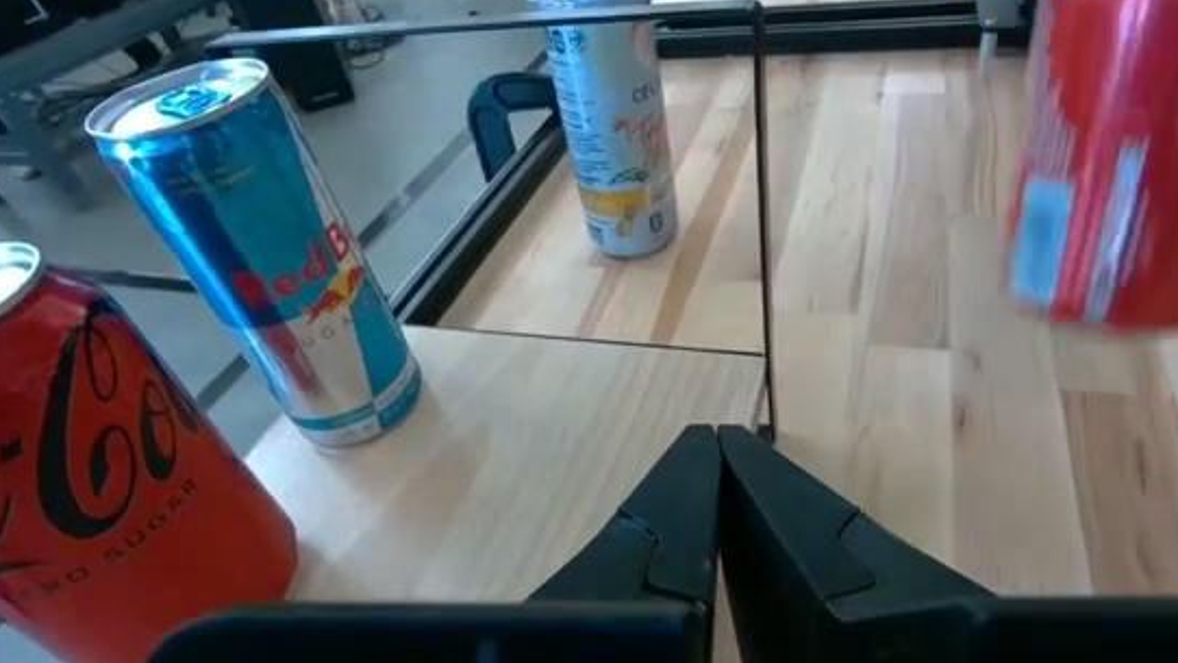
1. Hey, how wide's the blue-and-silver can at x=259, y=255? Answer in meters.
0.051 meters
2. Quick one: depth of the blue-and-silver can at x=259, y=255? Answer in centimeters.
22.1 centimeters
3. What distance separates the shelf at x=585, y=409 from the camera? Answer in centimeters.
27.7 centimeters
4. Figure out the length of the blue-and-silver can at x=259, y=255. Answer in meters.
0.141 meters
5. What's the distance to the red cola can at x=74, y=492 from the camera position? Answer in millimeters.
162 millimeters
